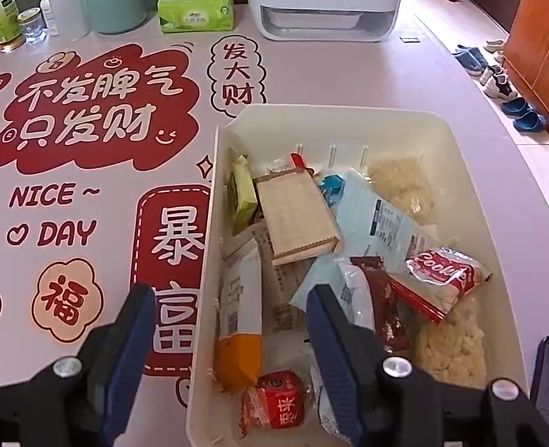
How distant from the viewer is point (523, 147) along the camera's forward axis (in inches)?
60.61

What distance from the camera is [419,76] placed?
1.832 ft

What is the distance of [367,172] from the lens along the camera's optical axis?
41.4cm

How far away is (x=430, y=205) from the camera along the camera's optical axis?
1.280 feet

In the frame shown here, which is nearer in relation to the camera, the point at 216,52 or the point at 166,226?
the point at 166,226

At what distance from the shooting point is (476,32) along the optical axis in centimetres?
216.7

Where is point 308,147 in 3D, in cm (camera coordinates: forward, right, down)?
(41.1, 3.8, -8.2)

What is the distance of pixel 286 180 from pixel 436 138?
17.5 centimetres

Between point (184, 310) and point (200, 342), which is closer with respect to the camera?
point (200, 342)

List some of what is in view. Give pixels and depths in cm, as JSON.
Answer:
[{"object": "cream rectangular plastic bin", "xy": [449, 138], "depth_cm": 36.5}, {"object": "small red pouch", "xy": [277, 405], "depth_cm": 26.7}, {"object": "tan wafer block", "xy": [295, 220], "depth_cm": 32.4}, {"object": "red-and-white cookie packet", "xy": [439, 276], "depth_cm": 28.2}]

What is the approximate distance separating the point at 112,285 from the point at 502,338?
35.3 cm

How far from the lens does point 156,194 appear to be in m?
0.410

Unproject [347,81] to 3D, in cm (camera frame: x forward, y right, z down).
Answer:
(53.8, 11.3, -20.8)

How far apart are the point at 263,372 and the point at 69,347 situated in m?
0.181

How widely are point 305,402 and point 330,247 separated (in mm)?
124

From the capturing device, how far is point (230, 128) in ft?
1.247

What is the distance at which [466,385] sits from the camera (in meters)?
0.243

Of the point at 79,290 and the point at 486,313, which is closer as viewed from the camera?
the point at 486,313
